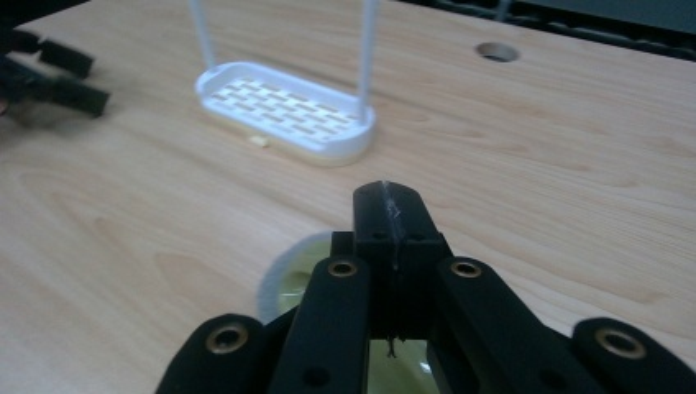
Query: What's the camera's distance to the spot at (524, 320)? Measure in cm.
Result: It's 5.9 centimetres away.
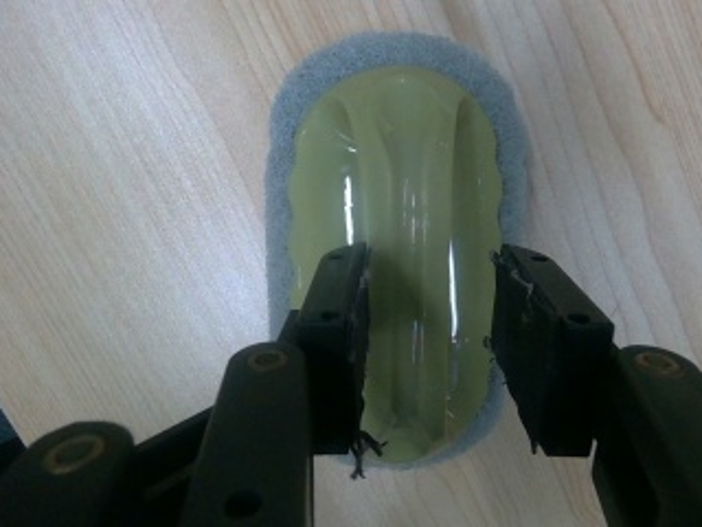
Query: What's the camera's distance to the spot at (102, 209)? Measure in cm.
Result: It's 16.9 centimetres away.
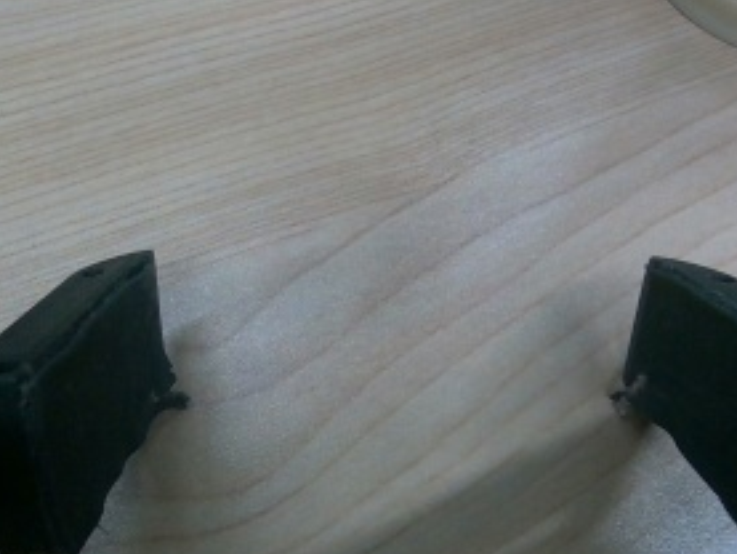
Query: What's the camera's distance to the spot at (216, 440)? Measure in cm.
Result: It's 11.0 centimetres away.
